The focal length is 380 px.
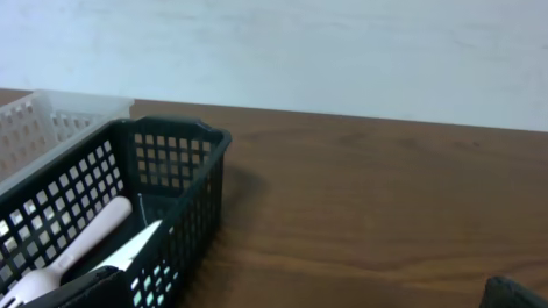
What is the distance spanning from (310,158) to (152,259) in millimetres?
286

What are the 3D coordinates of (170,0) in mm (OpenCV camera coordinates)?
(-146, -219, 555)

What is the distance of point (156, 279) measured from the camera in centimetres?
25.6

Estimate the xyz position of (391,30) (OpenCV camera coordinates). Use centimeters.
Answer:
(16.4, -17.2, 51.8)

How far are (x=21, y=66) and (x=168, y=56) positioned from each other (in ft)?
0.88

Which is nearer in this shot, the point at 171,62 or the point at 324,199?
the point at 324,199

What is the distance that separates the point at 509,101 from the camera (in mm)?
539

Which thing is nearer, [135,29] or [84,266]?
[84,266]

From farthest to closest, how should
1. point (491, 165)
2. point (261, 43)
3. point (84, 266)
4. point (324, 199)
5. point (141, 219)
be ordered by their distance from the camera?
point (261, 43), point (491, 165), point (324, 199), point (141, 219), point (84, 266)

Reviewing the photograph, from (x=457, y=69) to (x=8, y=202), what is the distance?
0.54m

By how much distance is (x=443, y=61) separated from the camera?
52.6 cm

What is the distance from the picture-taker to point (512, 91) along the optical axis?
530 millimetres

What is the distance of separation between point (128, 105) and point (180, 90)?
227 millimetres

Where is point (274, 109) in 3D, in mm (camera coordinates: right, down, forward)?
(2, -72, 626)

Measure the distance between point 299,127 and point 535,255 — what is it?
343mm

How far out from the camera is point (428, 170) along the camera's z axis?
0.46 meters

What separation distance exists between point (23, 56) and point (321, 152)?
523 mm

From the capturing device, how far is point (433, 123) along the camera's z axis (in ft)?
1.91

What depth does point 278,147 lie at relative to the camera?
519 millimetres

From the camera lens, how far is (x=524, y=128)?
55.5 cm

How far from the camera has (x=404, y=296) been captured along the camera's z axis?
0.30 metres

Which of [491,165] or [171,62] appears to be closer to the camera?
[491,165]

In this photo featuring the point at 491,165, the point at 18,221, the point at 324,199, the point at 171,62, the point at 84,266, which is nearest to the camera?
the point at 18,221
